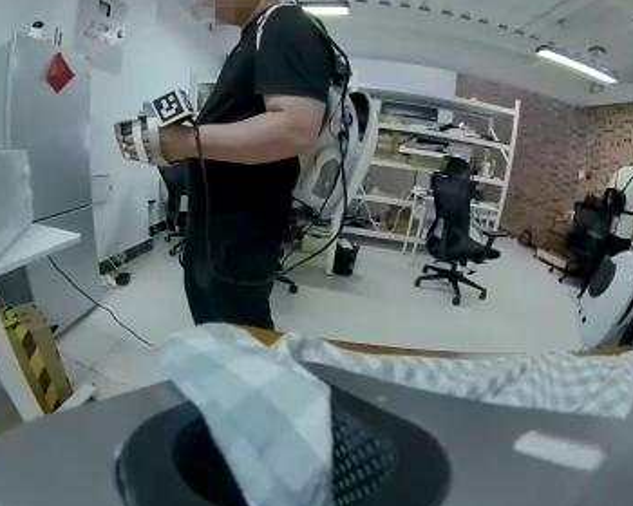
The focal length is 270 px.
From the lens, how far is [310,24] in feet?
1.515

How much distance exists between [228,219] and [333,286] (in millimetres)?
1641

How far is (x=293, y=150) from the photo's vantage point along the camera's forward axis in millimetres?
502

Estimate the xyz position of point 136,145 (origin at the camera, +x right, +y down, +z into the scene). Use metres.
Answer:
(-0.340, -0.207, 0.431)

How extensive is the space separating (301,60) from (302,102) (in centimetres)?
8.9

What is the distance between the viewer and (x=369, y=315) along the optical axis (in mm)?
1865

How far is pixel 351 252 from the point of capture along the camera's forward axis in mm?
2305

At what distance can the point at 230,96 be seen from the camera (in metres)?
0.520

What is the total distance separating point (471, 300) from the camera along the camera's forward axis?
2216mm

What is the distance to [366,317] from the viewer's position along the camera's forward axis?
1835 mm

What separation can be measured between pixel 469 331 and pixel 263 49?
202.0cm

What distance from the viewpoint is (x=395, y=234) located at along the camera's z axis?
3.070 metres

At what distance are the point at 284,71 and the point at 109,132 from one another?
1.782 m

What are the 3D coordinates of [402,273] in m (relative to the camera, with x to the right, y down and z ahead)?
(0.788, 0.193, 2.519)

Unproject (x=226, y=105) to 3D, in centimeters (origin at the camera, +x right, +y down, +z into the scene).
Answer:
(-18.8, -32.2, 52.6)

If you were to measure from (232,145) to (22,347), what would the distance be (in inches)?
37.78

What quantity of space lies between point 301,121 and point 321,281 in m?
1.797

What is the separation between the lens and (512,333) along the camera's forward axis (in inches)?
72.23
